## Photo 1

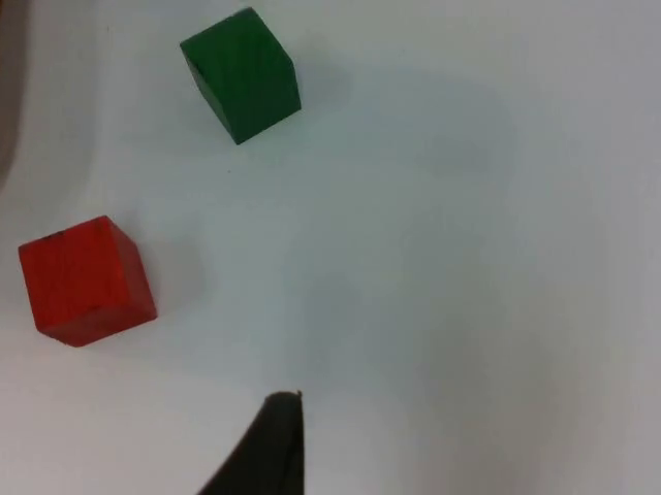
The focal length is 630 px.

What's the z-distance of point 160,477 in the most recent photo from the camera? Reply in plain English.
The depth of point 160,477 in the most recent photo is 34.3 cm.

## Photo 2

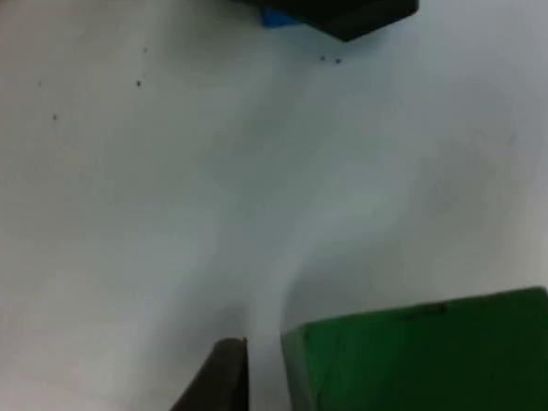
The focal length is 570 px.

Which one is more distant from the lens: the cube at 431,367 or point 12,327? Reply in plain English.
Comparing the cube at 431,367 with point 12,327, the object at greater depth is point 12,327.

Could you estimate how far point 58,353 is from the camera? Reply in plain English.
The image puts point 58,353 at a depth of 14.7 cm.

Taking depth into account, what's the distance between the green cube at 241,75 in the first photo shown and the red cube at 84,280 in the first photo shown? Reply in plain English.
The Euclidean distance from the green cube at 241,75 in the first photo shown to the red cube at 84,280 in the first photo shown measures 14.2 cm.

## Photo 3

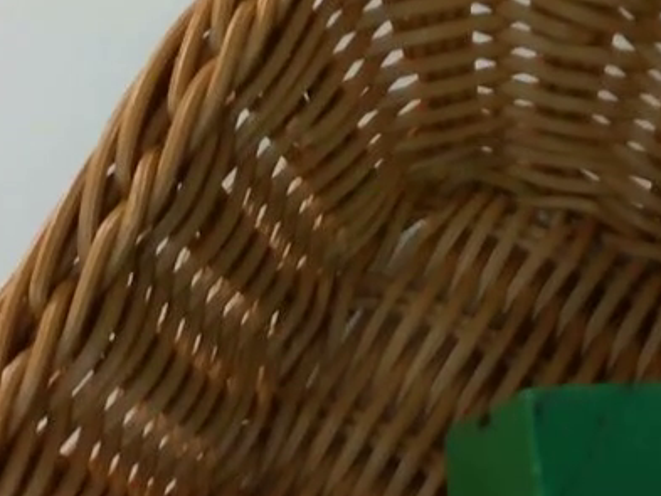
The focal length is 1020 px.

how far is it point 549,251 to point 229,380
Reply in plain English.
Taking depth into account, point 549,251 and point 229,380 are 6.6 cm apart.

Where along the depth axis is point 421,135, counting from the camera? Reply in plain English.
The distance from the camera to point 421,135 is 19.5 cm.

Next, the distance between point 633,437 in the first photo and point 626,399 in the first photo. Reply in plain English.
The real-world distance between point 633,437 in the first photo and point 626,399 in the first photo is approximately 2.0 cm.

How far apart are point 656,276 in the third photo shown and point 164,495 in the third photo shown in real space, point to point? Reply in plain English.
Straight-line distance, point 656,276 in the third photo shown to point 164,495 in the third photo shown: 10.0 cm.

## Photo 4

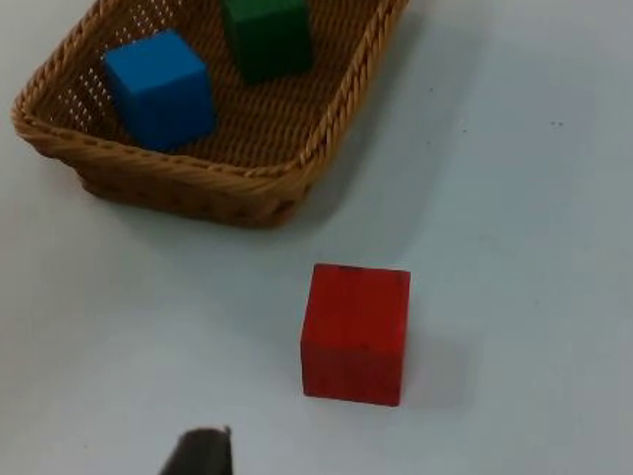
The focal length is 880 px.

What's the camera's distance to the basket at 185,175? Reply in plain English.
Measured from the camera, the basket at 185,175 is 47.4 cm away.

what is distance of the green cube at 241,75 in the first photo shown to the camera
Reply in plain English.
As far as I can tell, the green cube at 241,75 in the first photo shown is 36.0 cm from the camera.

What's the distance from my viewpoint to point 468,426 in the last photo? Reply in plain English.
From the lens, point 468,426 in the last photo is about 44.1 cm away.

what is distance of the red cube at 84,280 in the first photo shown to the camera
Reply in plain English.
From the lens, the red cube at 84,280 in the first photo shown is about 32.8 cm away.

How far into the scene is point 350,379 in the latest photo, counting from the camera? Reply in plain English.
Point 350,379 in the latest photo lies at roughly 43.6 cm from the camera.

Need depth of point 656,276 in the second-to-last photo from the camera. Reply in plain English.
The depth of point 656,276 in the second-to-last photo is 19.5 cm.

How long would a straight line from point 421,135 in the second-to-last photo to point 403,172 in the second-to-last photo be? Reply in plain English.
Measured in 3D, the distance from point 421,135 in the second-to-last photo to point 403,172 in the second-to-last photo is 1.0 cm.

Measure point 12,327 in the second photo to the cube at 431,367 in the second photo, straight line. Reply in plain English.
A straight line from point 12,327 in the second photo to the cube at 431,367 in the second photo would be 10.7 cm long.

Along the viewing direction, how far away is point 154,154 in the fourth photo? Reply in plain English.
The image puts point 154,154 in the fourth photo at a depth of 48.5 cm.

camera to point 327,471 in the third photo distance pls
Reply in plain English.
The camera is separated from point 327,471 in the third photo by 19.2 cm.

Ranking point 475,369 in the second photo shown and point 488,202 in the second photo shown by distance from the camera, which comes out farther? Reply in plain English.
Looking at point 475,369 in the second photo shown and point 488,202 in the second photo shown, the one further back is point 488,202 in the second photo shown.

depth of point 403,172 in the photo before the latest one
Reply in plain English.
The image puts point 403,172 in the photo before the latest one at a depth of 20.2 cm.

